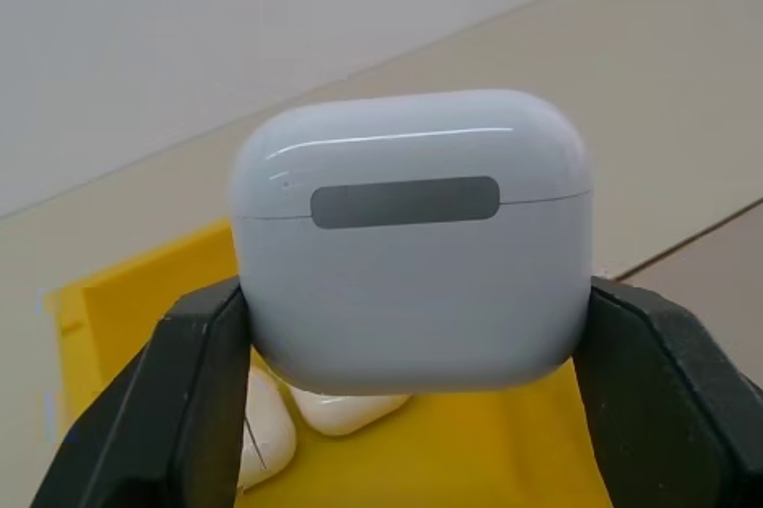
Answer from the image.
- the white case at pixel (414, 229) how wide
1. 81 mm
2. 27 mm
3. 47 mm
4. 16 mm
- 3
